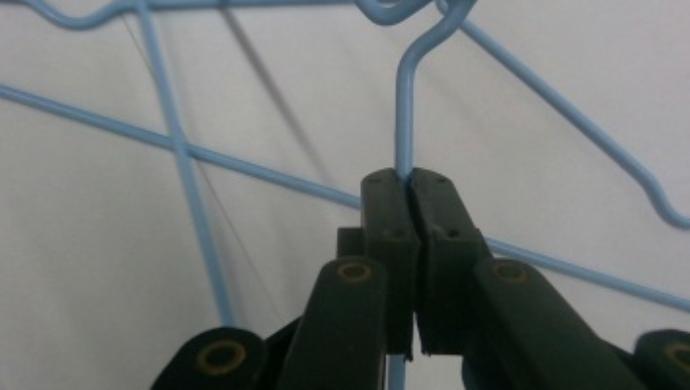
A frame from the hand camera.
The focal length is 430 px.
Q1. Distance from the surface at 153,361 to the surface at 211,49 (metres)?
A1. 0.124

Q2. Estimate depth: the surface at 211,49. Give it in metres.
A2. 0.179

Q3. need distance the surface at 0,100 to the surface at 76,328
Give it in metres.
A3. 0.093

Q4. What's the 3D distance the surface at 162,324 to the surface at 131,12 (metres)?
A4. 0.127

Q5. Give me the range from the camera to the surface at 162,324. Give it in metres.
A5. 0.160

